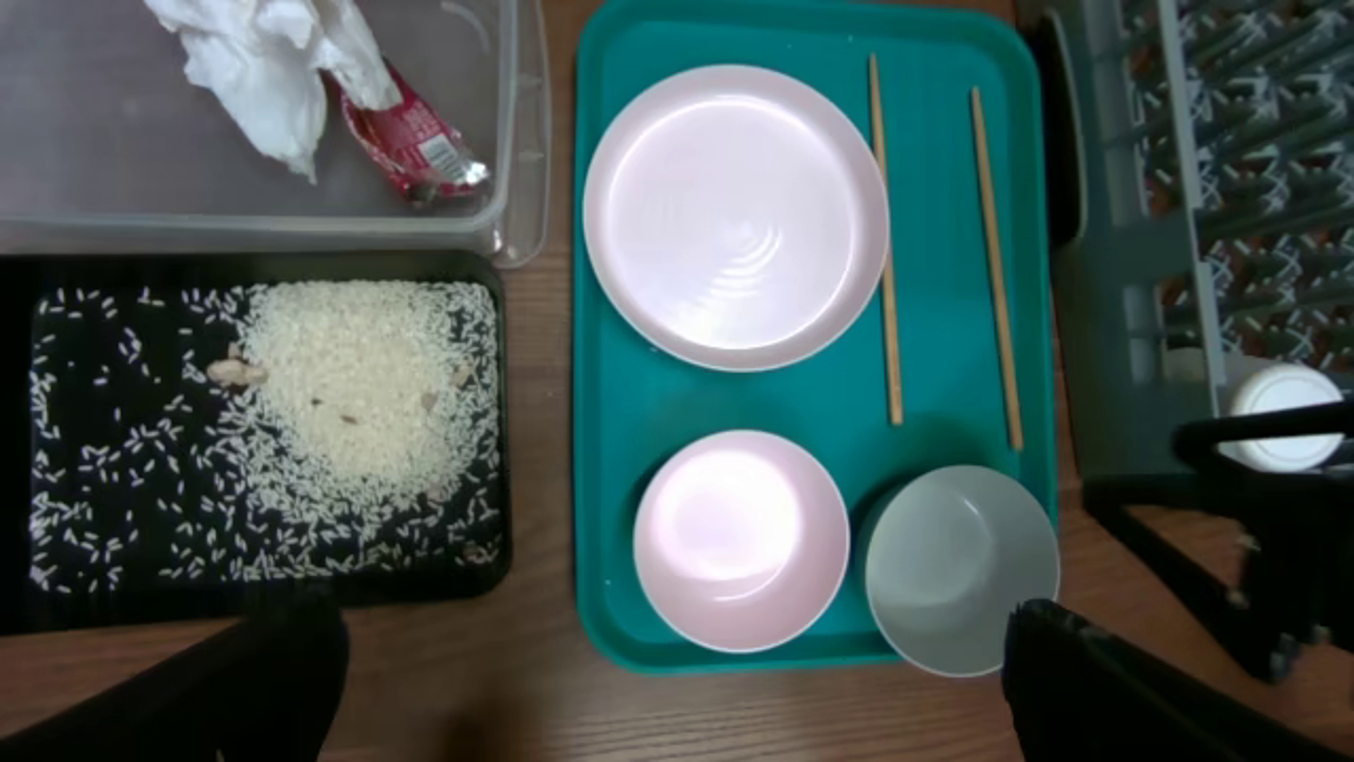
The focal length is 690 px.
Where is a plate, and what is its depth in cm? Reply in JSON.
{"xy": [735, 200], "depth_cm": 42.7}
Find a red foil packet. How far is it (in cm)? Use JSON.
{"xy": [415, 147], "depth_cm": 39.2}
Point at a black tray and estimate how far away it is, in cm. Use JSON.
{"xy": [149, 600], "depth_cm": 37.0}
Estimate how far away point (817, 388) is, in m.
0.432
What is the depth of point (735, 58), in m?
0.435
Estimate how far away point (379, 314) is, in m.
0.394
